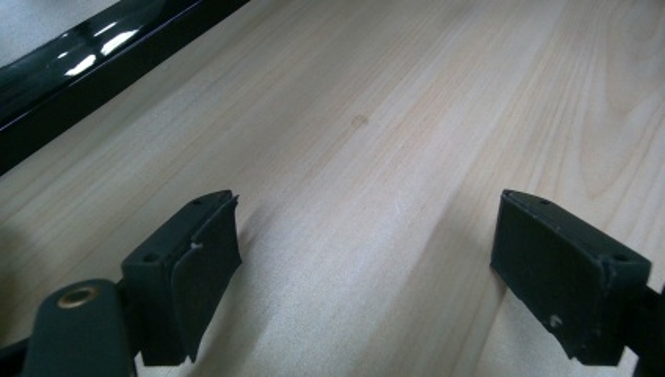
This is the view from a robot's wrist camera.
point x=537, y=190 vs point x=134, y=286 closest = point x=134, y=286
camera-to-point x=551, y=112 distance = 0.131 meters
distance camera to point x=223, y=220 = 0.082 meters
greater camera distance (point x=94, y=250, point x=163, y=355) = point x=94, y=250
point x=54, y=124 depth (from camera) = 0.121 meters
